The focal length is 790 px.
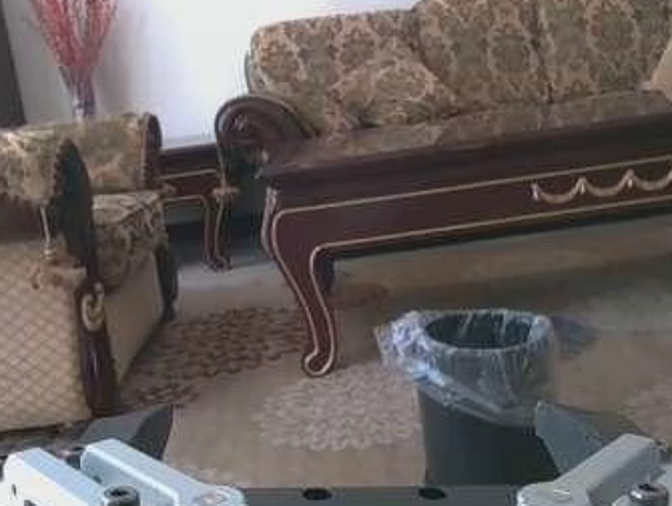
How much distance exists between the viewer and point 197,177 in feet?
10.005

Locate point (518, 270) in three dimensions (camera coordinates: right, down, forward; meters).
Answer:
(0.594, 0.055, 2.596)

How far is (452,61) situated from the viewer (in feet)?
11.477

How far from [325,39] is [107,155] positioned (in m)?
1.443

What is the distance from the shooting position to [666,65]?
332.6 centimetres

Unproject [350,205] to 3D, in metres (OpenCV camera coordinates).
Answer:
(0.032, -0.109, 1.827)

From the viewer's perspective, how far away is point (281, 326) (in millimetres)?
2338

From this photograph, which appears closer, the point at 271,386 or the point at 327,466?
the point at 327,466

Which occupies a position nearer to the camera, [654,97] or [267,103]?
[654,97]

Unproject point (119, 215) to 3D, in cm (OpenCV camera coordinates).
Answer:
(-52.9, -9.1, 192.0)

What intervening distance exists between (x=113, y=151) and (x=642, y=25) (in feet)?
7.841

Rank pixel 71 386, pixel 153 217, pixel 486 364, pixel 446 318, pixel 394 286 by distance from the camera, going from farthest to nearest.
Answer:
1. pixel 394 286
2. pixel 153 217
3. pixel 71 386
4. pixel 446 318
5. pixel 486 364

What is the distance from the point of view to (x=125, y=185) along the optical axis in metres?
2.318

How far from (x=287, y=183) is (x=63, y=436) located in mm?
742

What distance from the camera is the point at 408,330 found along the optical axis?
127.3cm

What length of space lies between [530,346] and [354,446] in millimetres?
474

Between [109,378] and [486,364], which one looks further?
[109,378]

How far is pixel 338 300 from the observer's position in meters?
2.498

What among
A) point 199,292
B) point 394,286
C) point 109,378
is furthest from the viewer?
point 199,292

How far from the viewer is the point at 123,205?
2015 millimetres

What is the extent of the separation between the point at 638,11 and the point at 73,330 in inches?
113.11

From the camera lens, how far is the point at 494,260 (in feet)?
9.036

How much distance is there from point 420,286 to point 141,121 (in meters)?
1.015
